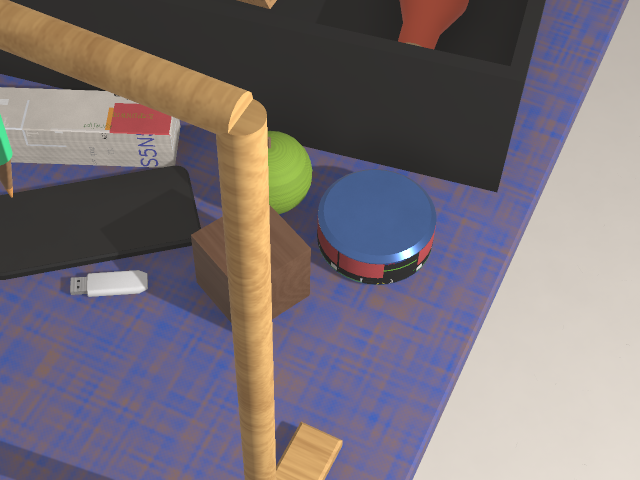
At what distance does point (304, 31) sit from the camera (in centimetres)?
75.9

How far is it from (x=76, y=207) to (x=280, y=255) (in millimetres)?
178

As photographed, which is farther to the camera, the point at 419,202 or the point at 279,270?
the point at 419,202

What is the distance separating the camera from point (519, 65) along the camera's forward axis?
2.442ft

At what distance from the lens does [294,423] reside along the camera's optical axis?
71.4 cm

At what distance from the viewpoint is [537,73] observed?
90.8 centimetres

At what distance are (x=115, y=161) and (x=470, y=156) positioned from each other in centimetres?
27.0

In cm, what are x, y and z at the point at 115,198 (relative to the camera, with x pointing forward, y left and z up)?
(81.0, 15.3, 3.1)

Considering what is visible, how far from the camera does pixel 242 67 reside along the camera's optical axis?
0.804m

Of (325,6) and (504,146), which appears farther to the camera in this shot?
(325,6)

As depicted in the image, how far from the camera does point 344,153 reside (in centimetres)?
84.8

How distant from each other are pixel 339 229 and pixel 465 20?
277 mm

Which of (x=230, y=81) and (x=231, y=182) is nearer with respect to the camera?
(x=231, y=182)

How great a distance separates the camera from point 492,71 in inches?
29.15

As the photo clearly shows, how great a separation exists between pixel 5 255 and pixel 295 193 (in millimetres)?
212

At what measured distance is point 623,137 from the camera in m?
1.680

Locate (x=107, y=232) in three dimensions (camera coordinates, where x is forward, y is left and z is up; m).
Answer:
(0.792, 0.155, 0.005)
